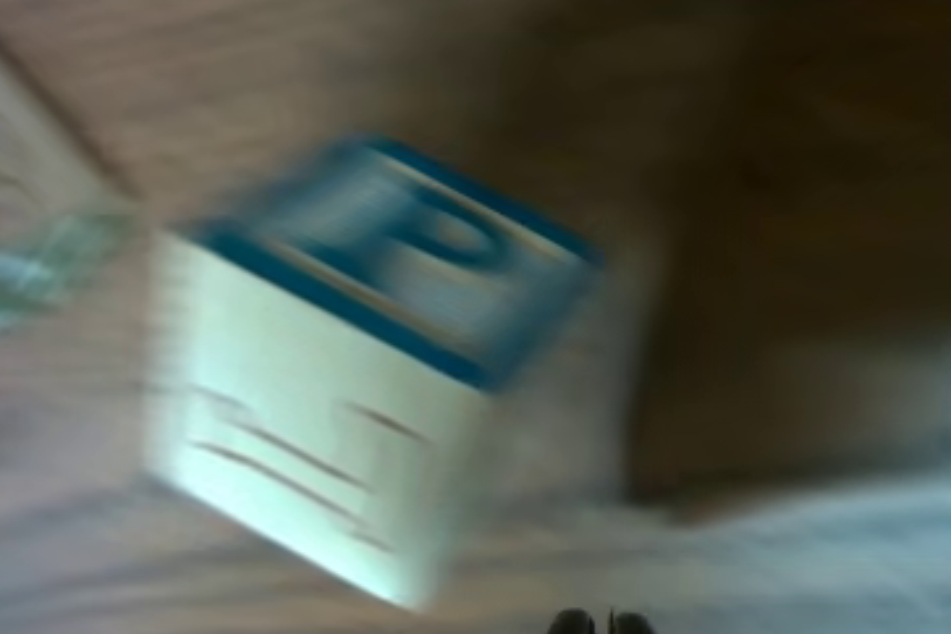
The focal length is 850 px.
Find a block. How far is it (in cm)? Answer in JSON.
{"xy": [370, 297], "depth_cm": 7.1}
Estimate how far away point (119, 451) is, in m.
0.138
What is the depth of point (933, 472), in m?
0.091
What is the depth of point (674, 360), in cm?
9.5
